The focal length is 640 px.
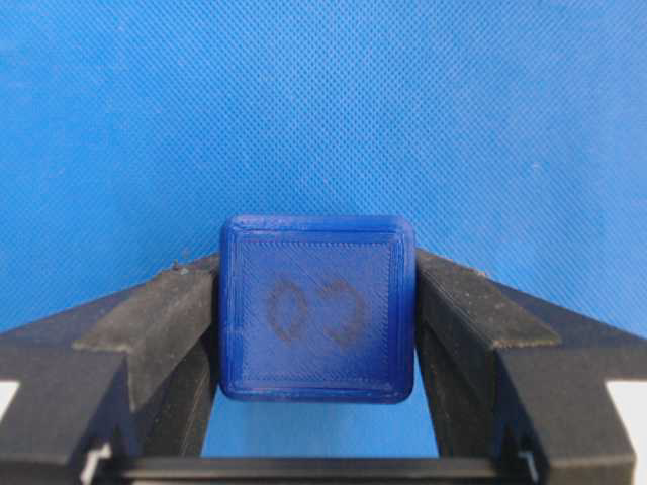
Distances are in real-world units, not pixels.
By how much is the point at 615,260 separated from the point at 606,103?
1.75 inches

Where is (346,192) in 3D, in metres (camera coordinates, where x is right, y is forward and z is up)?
(0.010, 0.183, 0.013)

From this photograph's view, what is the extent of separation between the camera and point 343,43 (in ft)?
0.591

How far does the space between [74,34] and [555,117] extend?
0.452ft

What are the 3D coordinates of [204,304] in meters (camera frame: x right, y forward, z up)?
(-0.023, 0.136, -0.014)

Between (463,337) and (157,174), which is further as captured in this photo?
(157,174)

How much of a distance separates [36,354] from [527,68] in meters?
0.147

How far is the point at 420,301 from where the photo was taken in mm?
141

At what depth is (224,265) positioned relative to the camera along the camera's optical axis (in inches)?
5.36

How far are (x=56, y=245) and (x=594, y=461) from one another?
0.153m

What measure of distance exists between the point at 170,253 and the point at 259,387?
0.210 feet

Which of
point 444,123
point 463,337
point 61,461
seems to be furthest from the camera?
point 444,123

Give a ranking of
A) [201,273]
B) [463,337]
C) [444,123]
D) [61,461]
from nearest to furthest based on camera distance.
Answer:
[61,461]
[463,337]
[201,273]
[444,123]

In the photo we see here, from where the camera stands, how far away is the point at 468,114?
18.1 centimetres

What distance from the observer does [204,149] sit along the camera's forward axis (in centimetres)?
18.3

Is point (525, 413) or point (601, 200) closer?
point (525, 413)

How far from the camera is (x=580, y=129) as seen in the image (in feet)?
0.594

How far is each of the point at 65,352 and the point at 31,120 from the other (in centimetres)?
11.1

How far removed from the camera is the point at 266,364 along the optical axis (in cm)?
13.6

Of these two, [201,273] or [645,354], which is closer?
[645,354]

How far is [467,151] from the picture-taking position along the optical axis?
182mm

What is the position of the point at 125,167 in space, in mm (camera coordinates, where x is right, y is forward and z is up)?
(-53, 183, 20)

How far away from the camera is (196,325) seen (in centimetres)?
13.0
